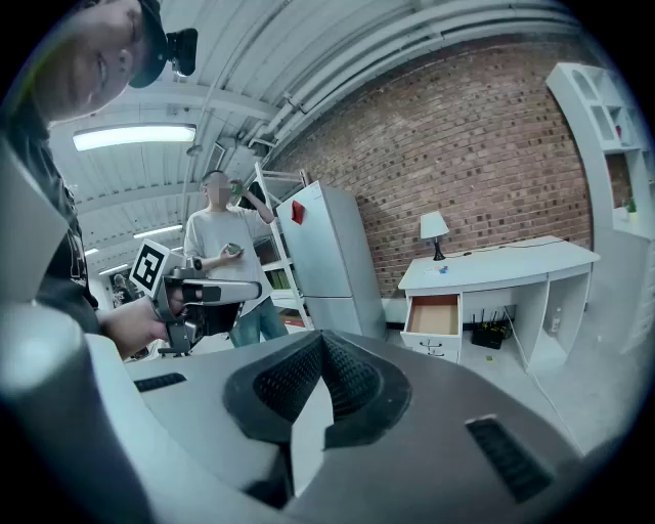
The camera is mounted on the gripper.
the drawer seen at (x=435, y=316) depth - 79.0 cm.
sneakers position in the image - No sneakers in this image.
